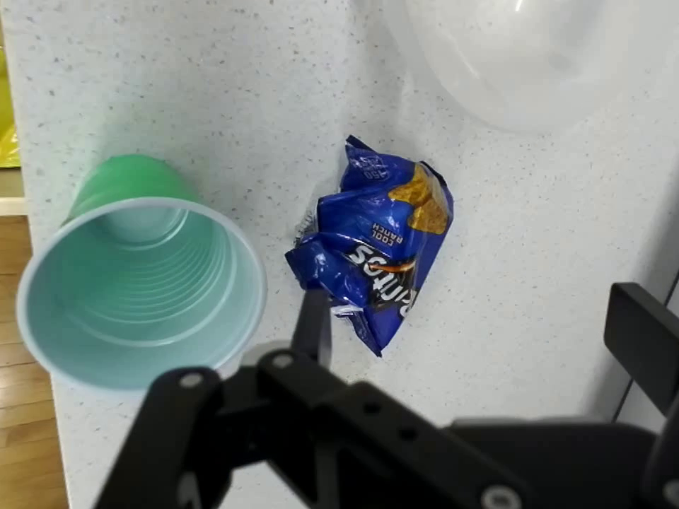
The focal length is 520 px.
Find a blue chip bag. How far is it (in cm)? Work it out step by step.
Position in the image: (363, 255)
Endpoints: (316, 214), (427, 273)
Apparent size = sqrt((427 - 316)^2 + (273 - 214)^2) = 126 px
Actual size: about 8.2 cm
Distance from the camera = focal length * actual size / apparent size = 520 * 8.2 / 126 = 33.8 cm
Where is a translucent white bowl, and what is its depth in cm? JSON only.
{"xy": [529, 61], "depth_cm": 37.0}
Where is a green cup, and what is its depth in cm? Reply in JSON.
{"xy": [143, 285], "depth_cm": 27.3}
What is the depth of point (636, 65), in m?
0.413
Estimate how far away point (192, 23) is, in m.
0.275
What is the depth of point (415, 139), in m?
0.366
